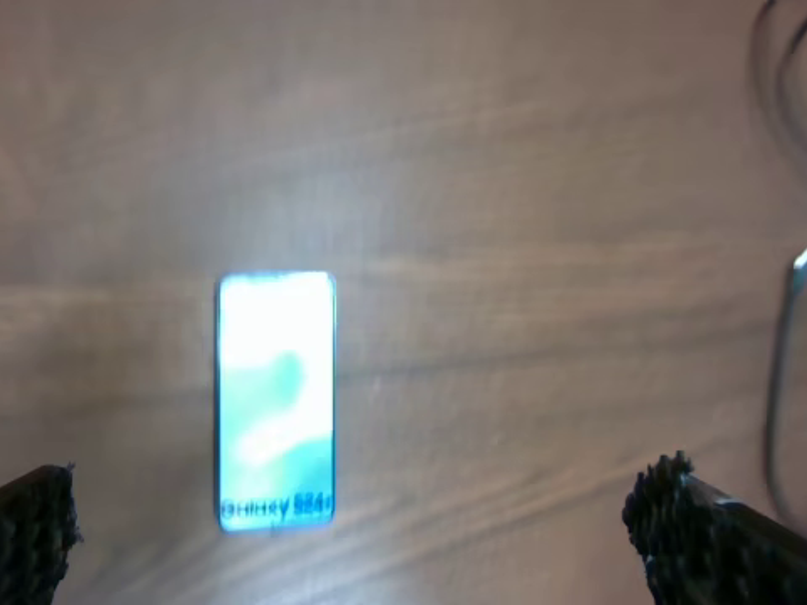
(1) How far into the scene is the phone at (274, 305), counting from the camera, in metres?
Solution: Its depth is about 0.349 m.
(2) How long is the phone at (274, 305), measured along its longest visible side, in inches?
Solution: That's around 6.4 in.
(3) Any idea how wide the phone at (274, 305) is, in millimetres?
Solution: It measures about 74 mm.
